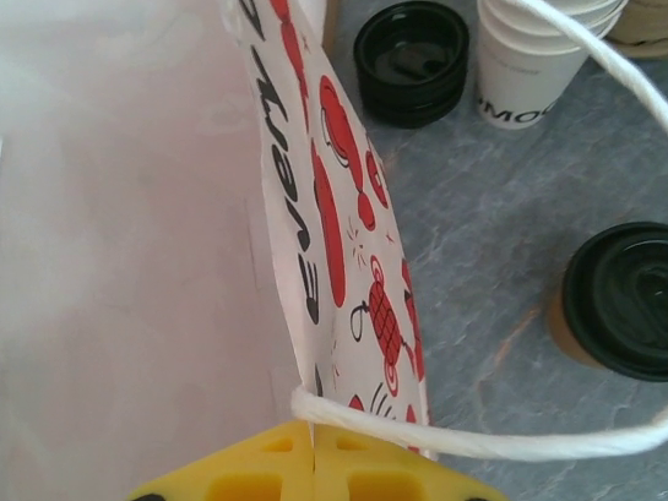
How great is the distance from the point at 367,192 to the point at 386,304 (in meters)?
0.05

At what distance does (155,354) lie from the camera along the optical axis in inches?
13.48

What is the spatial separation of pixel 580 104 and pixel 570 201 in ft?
0.29

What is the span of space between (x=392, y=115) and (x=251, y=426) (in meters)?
0.27

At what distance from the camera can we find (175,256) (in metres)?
0.36

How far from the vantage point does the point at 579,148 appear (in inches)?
15.94

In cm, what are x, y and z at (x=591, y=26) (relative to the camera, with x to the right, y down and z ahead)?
(15.1, -13.1, 29.3)

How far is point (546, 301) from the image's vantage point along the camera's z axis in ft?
1.21

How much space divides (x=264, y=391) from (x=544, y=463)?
0.20 metres

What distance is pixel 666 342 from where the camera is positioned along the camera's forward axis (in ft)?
0.84

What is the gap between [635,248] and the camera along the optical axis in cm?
27.4

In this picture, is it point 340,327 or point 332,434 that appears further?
point 340,327

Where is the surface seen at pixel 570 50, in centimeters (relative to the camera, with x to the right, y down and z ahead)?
(14.6, -12.4, 30.9)

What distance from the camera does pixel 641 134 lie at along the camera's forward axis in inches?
15.81

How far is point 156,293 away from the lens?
0.35m

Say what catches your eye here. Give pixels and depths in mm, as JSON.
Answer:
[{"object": "bag", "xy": [337, 216], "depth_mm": 153}, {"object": "glossy plastic lid", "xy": [642, 295], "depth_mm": 266}]

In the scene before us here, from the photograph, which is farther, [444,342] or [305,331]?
[444,342]
